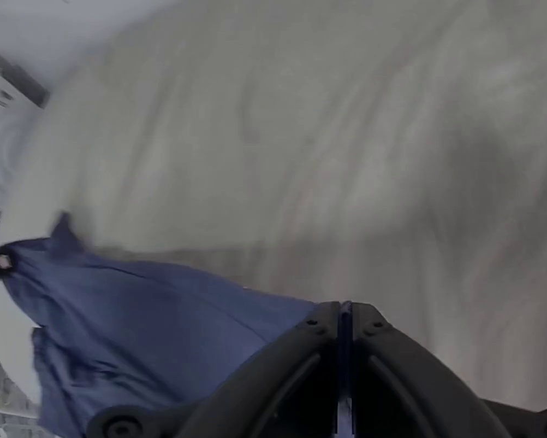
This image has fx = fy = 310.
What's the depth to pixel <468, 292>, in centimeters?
19.5 centimeters.
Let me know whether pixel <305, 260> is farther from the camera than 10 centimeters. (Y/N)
Y
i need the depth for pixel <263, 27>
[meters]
It's about 0.440 meters away.
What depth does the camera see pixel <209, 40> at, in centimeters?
It's about 51.1 centimeters away.
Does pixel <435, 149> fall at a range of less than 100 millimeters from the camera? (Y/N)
N
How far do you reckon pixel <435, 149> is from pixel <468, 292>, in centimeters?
I get 12.4 centimeters.
